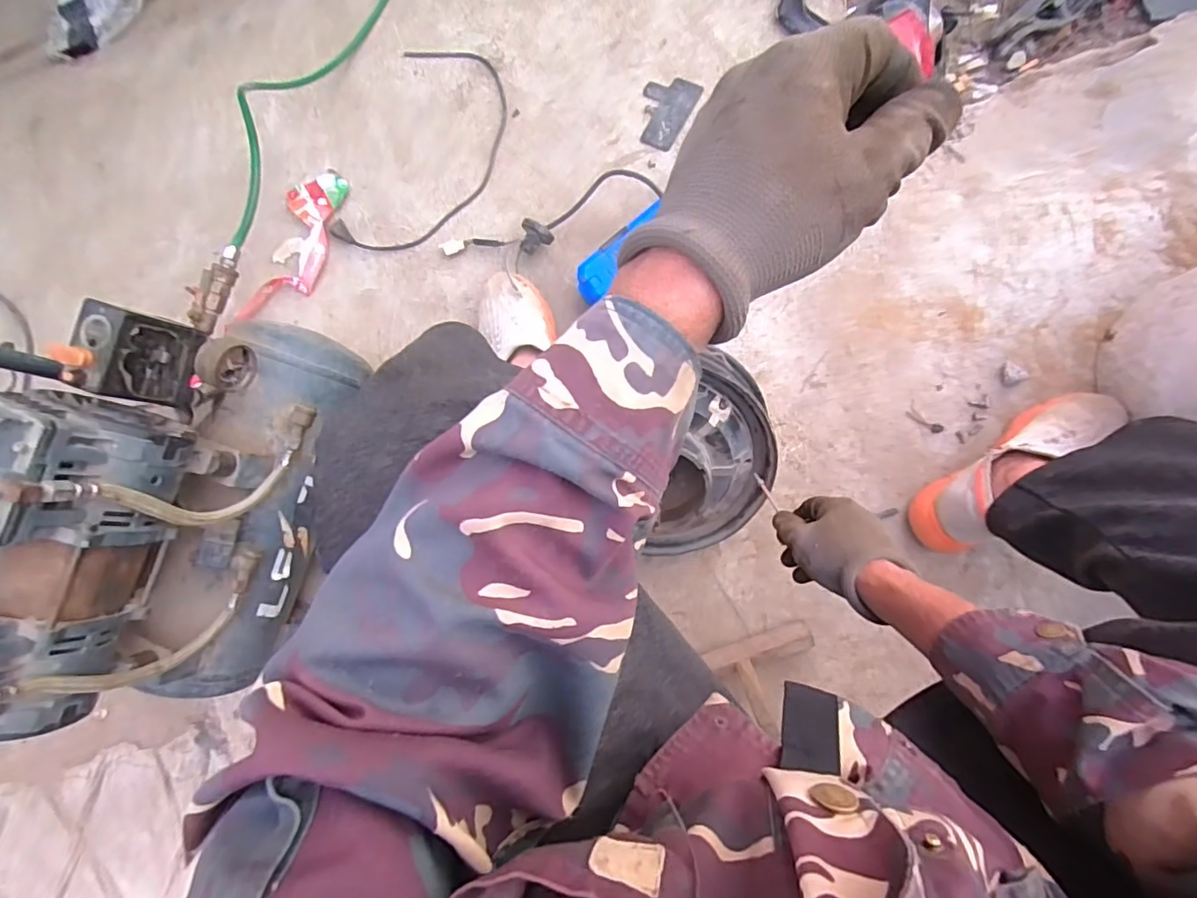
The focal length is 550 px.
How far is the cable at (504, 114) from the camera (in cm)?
86.5
